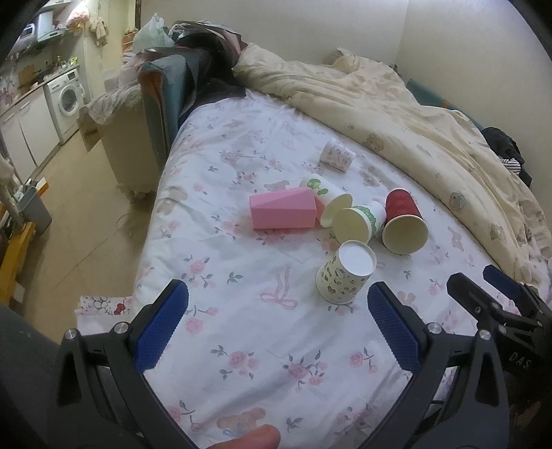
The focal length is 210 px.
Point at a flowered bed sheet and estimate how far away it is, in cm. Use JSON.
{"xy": [262, 349], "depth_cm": 21.4}
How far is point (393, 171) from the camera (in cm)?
50.3
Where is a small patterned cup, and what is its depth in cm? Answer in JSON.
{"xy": [337, 155], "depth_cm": 46.0}
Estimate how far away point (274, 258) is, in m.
0.307
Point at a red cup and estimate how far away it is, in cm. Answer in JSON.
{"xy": [403, 221], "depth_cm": 31.1}
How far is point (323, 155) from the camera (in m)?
0.471
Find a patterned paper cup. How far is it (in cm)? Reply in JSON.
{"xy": [345, 273], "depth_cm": 23.6}
